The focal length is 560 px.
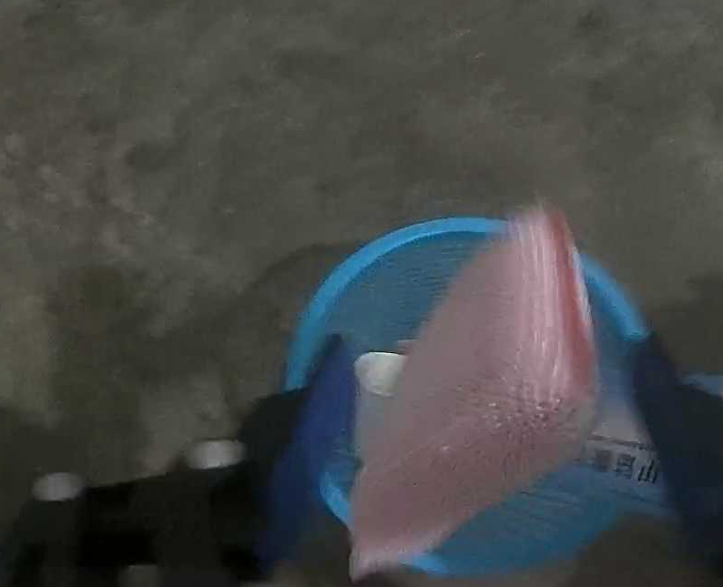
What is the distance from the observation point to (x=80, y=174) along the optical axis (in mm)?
664

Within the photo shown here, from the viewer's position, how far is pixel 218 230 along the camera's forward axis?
0.64 meters

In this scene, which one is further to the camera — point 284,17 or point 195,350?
point 284,17

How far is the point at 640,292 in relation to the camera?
607 mm

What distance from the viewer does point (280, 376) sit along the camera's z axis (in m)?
0.58

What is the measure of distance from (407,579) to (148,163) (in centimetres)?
56.4

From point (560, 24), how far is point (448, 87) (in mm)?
239

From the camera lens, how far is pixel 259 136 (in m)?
0.68

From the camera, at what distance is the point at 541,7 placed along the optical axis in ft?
2.51

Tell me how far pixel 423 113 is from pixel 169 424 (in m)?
0.49

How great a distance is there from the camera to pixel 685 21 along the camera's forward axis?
77.0 cm

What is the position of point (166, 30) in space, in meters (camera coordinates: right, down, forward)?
(-0.315, -0.378, 0.749)

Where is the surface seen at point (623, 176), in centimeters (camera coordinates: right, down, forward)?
(33.9, -14.9, 66.0)

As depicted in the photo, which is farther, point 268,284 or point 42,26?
point 42,26

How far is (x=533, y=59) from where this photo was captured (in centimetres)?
72.5

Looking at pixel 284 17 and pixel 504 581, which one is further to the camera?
pixel 284 17

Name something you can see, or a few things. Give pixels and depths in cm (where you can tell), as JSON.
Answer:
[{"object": "blue basket", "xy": [340, 289], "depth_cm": 40.9}, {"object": "pink sponge", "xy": [485, 418]}, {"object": "concrete floor", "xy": [393, 73], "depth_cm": 71.5}]

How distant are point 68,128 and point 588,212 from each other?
2.338 feet
